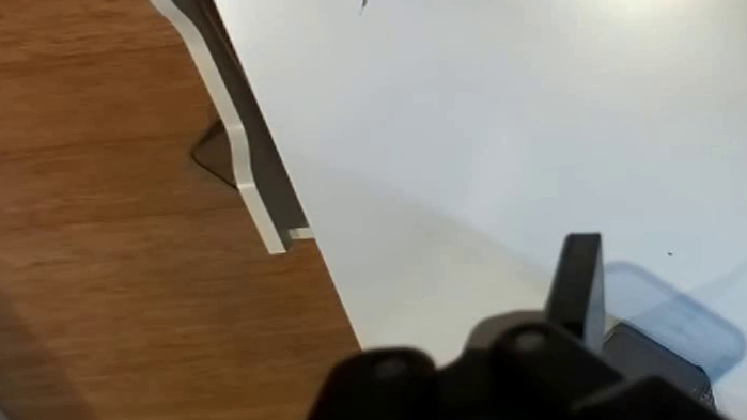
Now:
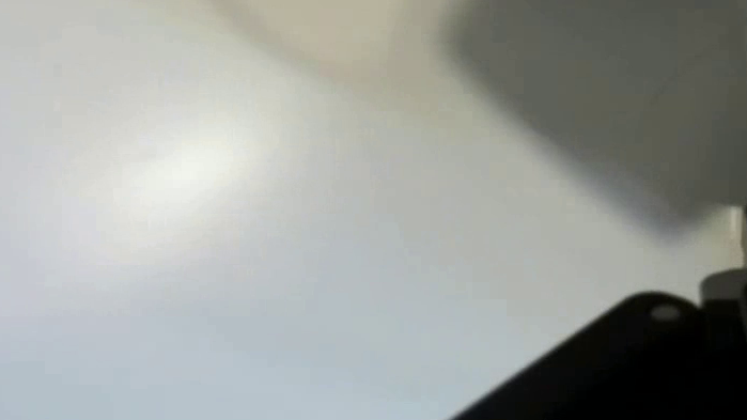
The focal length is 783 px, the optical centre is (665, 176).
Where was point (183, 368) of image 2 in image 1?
[599, 112]
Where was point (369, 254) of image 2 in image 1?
[725, 60]
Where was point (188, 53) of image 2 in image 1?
out of view
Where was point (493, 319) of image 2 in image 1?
out of view
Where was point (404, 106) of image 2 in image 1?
out of view
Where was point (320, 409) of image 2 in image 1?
[663, 146]
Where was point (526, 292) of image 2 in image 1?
out of view
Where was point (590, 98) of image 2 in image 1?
out of view
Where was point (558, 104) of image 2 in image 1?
out of view
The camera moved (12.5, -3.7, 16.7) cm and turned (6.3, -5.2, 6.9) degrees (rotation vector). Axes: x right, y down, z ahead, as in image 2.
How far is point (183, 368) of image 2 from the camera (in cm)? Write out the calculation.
In image 1: (599, 112)
Lens distortion: small
With the camera's turn undone = (599, 112) rotated by (-6.3, 5.2, -6.9) degrees = (668, 202)
Parallax in x = 668 - 183 = 485 px
Pixels from centre = 668 - 665 = 3 px
Depth = (focal length · move right - pixels from centre · move ahead) / parallax = (783 · 12.5 - 3 · 16.7) / 485 = (9787.5 - 50.1) / 485 = 9737.4 / 485 = 20.1 cm
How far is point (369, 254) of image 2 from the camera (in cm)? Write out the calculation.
In image 1: (725, 60)
Lens distortion: small
With the camera's turn undone = (725, 60) rotated by (-6.3, 5.2, -6.9) degrees = (787, 135)
Parallax in x = 787 - 369 = 418 px
Pixels from centre = 787 - 665 = 122 px
Depth = (focal length · move right - pixels from centre · move ahead) / parallax = (783 · 12.5 - 122 · 16.7) / 418 = (9787.5 - 2037.4) / 418 = 7750.1 / 418 = 18.5 cm
